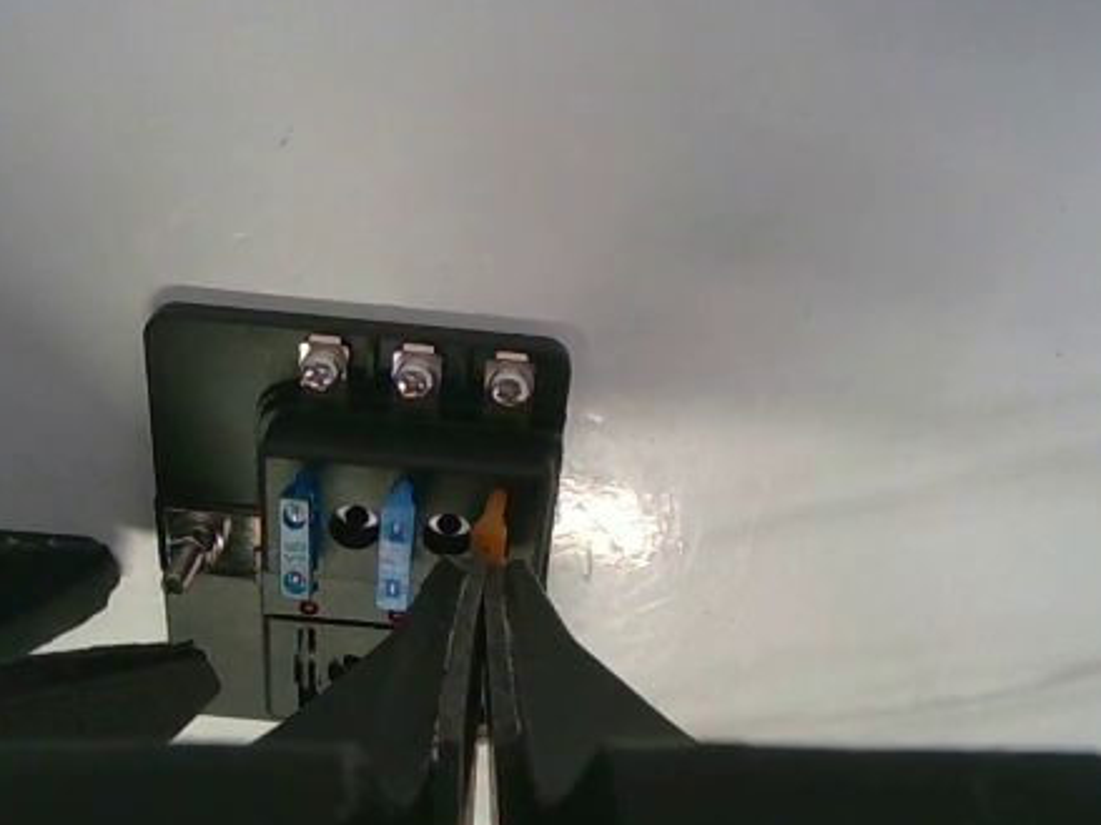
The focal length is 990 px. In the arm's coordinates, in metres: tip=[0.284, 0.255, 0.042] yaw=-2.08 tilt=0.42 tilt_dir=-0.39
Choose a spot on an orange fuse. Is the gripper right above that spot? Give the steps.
Orange fuse: pixel (495, 520)
Where the gripper would land: (471, 534)
Offset right in the picture ~ 0.004 m
Offset up in the picture ~ 0.005 m
Picture right, in the arm's axes = (cos(yaw), sin(yaw)) = (cos(-2.08), sin(-2.08)) = (-0.487, -0.873)
Picture up, in the arm's axes = (-sin(yaw), cos(yaw)) = (0.873, -0.487)
Move = offset right * picture right + offset up * picture up = 0.004 * (-0.487, -0.873) + 0.005 * (0.873, -0.487) = (0.002, -0.006) m
Target = tip + move = (0.284, 0.255) + (0.002, -0.006) = (0.286, 0.249) m
Length of the move = sqrt(0.002**2 + (-0.006)**2) = 0.006 m
Lined up (within 0.02 m)? 0.006 < 0.02, so yes
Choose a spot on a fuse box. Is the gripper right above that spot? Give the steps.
Fuse box: pixel (354, 392)
Where the gripper would land: (471, 534)
Offset right in the picture ~ -0.020 m
Offset up in the picture ~ 0.019 m
Picture right, in the arm's axes = (cos(yaw), sin(yaw)) = (cos(-2.08), sin(-2.08)) = (-0.487, -0.873)
Picture up, in the arm's axes = (-sin(yaw), cos(yaw)) = (0.873, -0.487)
Move = offset right * picture right + offset up * picture up = -0.020 * (-0.487, -0.873) + 0.019 * (0.873, -0.487) = (0.026, 0.008) m
Target = tip + move = (0.284, 0.255) + (0.026, 0.008) = (0.310, 0.263) m
Length of the move = sqrt(0.026**2 + 0.008**2) = 0.027 m
Lined up (within 0.02 m)? 0.027 >= 0.02, so no
